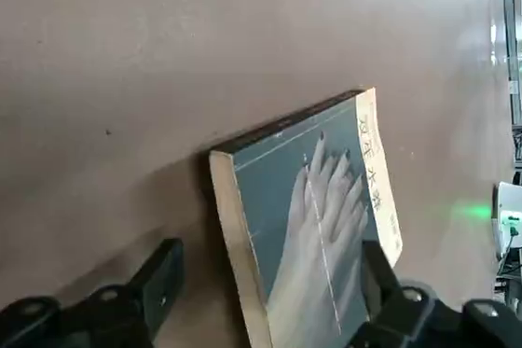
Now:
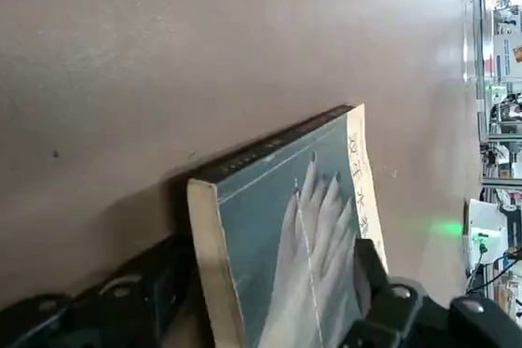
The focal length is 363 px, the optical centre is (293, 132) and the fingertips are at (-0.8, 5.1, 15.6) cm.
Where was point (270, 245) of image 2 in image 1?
[281, 209]
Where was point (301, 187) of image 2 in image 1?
[310, 162]
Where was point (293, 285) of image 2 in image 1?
[303, 245]
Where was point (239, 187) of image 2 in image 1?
[252, 158]
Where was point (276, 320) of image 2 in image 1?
[289, 272]
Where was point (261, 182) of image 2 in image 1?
[272, 155]
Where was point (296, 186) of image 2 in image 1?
[305, 160]
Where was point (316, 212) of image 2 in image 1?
[325, 184]
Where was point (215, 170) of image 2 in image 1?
[233, 143]
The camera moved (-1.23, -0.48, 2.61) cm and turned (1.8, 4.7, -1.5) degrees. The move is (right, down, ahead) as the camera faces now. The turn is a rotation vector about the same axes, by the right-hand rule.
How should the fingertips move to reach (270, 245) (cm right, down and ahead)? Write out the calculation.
In image 1: (281, 209)
Lens distortion: small
Without the rotation = (281, 209) rotated by (-1.8, -4.7, 1.5) degrees = (249, 221)
Disparity in y = 221 - 245 = -24 px
Pixels from centre = 221 - 132 = 89 px
Depth = (focal length · move down - pixels from centre · move ahead) / disparity = (363 · (-0.48) - 89 · 2.61) / (-24) = (-174.24 - 232.29) / (-24) = -406.53 / (-24) = 16.9 cm
Right of the camera = (x - centre x) · depth / focal length = (270 - 293) · 16.9 / 363 = -1.1 cm
Down from the camera = (y - centre y) · depth / focal length = (245 - 132) · 16.9 / 363 = 5.3 cm
From the fingertips = (right, down, depth) - fingertips = (-1.1, 5.3, 16.9) - (-0.8, 5.1, 15.6) = (-0.3, 0.2, 1.3) cm
Is that point where the fingertips would close? maybe
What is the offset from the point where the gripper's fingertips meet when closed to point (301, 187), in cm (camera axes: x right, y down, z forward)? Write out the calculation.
In image 1: (310, 162)
Lens distortion: small
Without the rotation = (310, 162) rotated by (-1.8, -4.7, 1.5) degrees = (279, 174)
Disparity in x = 279 - 301 = -22 px
Pixels from centre = 279 - 293 = -14 px
Depth = (focal length · move right - pixels from centre · move ahead) / disparity = (363 · (-1.23) - (-14) · 2.61) / (-22) = (-446.49 - (-36.54)) / (-22) = -409.95 / (-22) = 18.6 cm
Right of the camera = (x - centre x) · depth / focal length = (301 - 293) · 18.6 / 363 = 0.4 cm
Down from the camera = (y - centre y) · depth / focal length = (187 - 132) · 18.6 / 363 = 2.8 cm
From the fingertips = (right, down, depth) - fingertips = (0.4, 2.8, 18.6) - (-0.8, 5.1, 15.6) = (1.2, -2.3, 3.0) cm
Is that point where the fingertips would close? no
